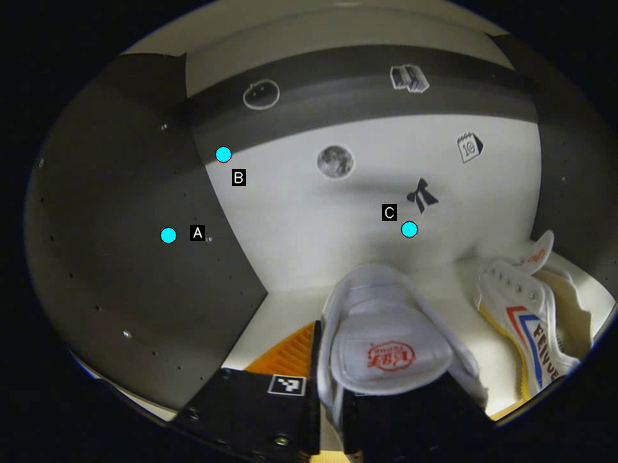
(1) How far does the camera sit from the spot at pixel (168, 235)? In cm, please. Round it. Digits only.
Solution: 17
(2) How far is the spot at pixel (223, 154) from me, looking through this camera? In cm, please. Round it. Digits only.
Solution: 21
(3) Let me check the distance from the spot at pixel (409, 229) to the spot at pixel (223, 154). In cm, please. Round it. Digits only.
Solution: 25
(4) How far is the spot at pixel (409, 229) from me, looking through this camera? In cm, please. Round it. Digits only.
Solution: 24
